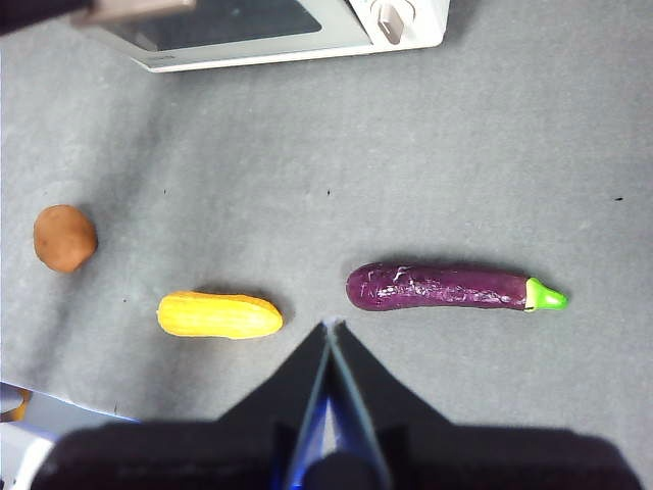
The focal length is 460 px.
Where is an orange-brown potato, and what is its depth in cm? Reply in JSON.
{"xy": [64, 234], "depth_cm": 53.2}
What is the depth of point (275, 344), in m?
0.45
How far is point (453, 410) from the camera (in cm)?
37.2
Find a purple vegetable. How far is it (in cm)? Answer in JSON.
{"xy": [378, 286], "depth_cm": 37.9}
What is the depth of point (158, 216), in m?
0.54
